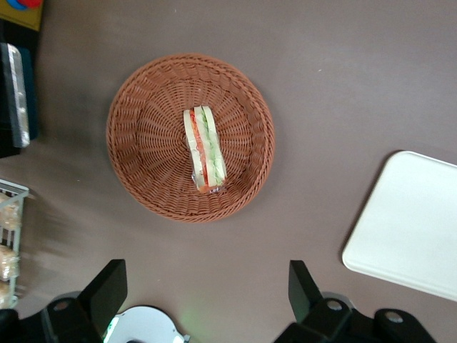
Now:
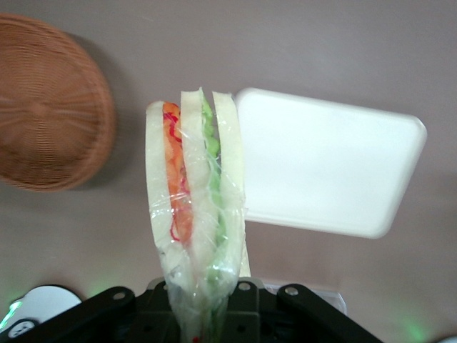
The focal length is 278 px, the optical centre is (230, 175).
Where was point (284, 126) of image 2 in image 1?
[429, 190]
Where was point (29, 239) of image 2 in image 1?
[142, 259]
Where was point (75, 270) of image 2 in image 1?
[177, 296]
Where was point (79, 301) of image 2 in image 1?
[173, 325]
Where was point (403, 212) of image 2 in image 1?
out of view
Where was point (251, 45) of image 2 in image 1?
[417, 108]
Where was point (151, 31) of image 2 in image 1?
[321, 82]
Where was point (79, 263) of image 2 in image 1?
[183, 290]
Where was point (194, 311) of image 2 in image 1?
moved
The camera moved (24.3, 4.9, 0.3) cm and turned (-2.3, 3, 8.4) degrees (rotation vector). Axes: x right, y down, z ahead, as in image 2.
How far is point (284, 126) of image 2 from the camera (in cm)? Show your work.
Match in image 1: (429, 190)
Lens distortion: small
With the camera's turn undone = (429, 190) rotated by (2.3, -3, -8.4) degrees = (407, 151)
Shift in x = 407 - 284 = 123 px
Pixels from centre = 407 - 230 = 177 px
Depth = (focal length * move right - pixels from centre * move ahead) / shift = (278 * 24.3 - 177 * 0.3) / 123 = (6755.4 - 53.1) / 123 = 6702.3 / 123 = 54.5 cm
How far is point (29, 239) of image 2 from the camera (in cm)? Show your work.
Match in image 1: (142, 259)
Lens distortion: small
With the camera's turn undone = (142, 259) rotated by (2.3, -3, -8.4) degrees = (140, 261)
Shift in x = 140 - 29 = 111 px
Pixels from centre = 140 - 230 = -90 px
Depth = (focal length * move right - pixels from centre * move ahead) / shift = (278 * 24.3 - (-90) * 0.3) / 111 = (6755.4 - (-27)) / 111 = 6782.4 / 111 = 61.1 cm
